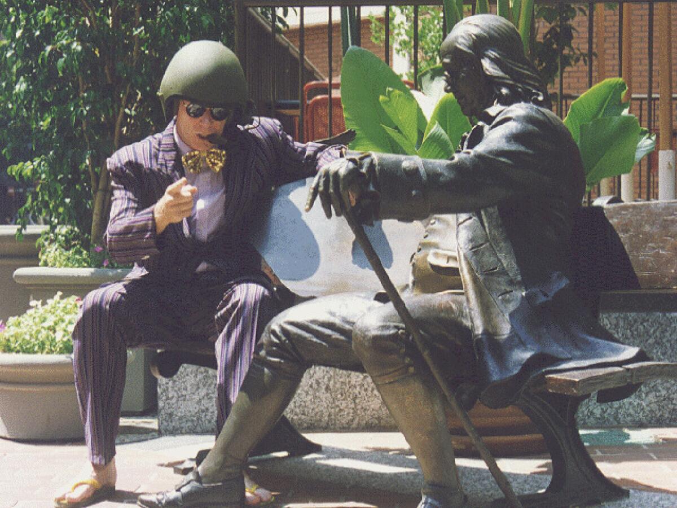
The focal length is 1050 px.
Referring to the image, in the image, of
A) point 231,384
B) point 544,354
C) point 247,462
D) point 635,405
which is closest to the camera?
point 544,354

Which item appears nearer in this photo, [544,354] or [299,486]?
[544,354]

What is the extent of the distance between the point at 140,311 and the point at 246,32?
197cm

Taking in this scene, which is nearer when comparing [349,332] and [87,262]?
[349,332]

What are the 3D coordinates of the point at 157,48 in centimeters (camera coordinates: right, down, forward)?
(-107, -121, 617)

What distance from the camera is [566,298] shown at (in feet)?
9.04

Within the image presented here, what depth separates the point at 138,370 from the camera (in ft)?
16.1

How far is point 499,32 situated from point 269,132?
1109 millimetres

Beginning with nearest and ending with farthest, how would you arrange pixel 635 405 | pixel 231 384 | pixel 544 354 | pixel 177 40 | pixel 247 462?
pixel 544 354 < pixel 231 384 < pixel 247 462 < pixel 635 405 < pixel 177 40

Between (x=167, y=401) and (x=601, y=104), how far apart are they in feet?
7.20

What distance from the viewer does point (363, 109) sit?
4.16 metres

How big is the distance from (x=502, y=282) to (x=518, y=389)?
0.28m

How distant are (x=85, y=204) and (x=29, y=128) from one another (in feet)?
2.83

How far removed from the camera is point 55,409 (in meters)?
4.36

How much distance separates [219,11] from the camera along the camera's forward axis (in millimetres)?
6328

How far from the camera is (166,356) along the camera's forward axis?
11.9 ft

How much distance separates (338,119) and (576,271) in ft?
8.14

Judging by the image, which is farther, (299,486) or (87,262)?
(87,262)

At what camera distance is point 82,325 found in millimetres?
3328

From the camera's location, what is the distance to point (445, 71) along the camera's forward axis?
289cm

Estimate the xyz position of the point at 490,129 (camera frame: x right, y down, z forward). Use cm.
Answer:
(39, -32, 270)

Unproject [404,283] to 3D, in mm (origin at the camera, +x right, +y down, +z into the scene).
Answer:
(223, 99, 3555)

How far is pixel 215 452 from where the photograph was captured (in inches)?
116
